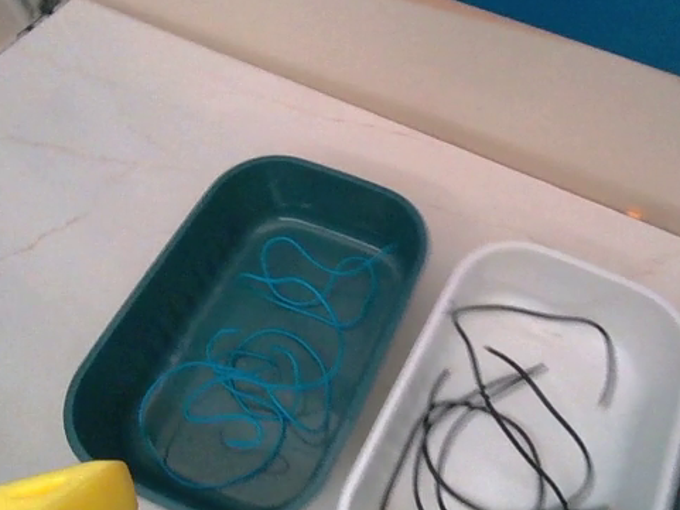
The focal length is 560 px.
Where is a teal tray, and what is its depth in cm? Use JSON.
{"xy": [338, 215], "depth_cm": 44.0}
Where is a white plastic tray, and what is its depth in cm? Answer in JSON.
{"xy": [636, 435], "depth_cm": 36.7}
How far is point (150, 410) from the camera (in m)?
0.378
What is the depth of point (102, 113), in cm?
51.0
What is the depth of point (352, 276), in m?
0.434
